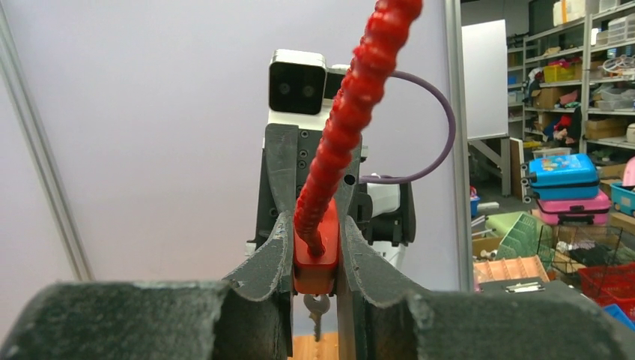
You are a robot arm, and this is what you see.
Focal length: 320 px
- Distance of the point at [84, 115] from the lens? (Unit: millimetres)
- About 787 millimetres from the camera.
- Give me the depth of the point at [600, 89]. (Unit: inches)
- The depth is 161 inches.
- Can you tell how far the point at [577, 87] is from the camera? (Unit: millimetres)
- Its depth is about 4480 millimetres.
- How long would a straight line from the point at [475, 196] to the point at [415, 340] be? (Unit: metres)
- Looks like 3.88 metres.
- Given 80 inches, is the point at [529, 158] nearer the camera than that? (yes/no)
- no
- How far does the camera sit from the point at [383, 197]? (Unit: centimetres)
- I'd estimate 51 centimetres.
